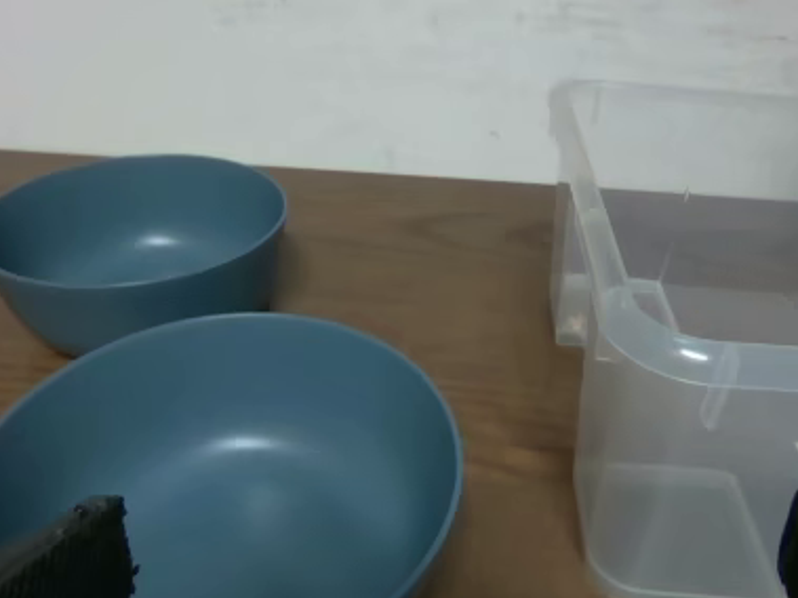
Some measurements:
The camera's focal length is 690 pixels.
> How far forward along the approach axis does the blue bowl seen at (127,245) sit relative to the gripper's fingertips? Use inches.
Roughly 13.9 in ahead of the tips.
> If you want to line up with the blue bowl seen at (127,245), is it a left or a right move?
The blue bowl seen at (127,245)? left.
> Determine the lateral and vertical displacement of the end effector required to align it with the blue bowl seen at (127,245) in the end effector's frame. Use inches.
You'd move 8.4 in to the left and 4.2 in down.
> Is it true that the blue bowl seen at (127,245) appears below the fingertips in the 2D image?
No.
